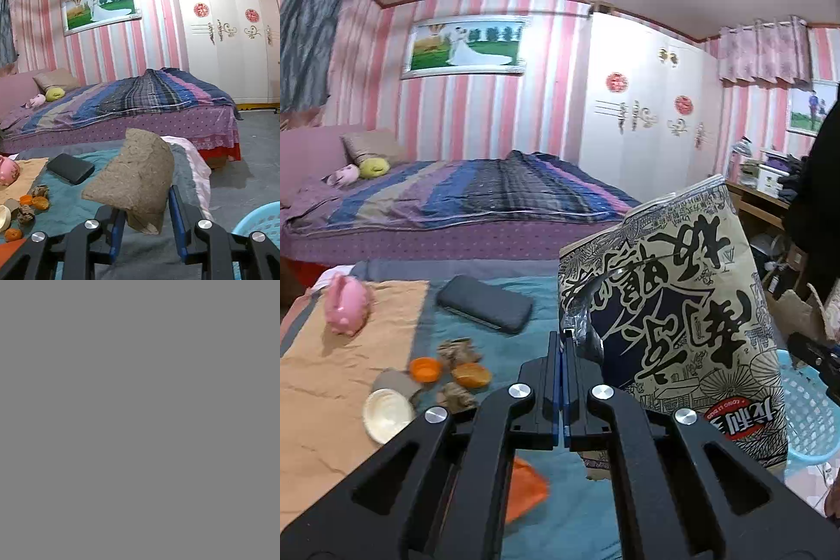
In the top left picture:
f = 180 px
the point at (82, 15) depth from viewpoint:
94 inches
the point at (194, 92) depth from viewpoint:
41 inches
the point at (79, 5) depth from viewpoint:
91 inches
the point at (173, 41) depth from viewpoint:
99 inches
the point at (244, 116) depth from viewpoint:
79 inches
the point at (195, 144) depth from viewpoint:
39 inches
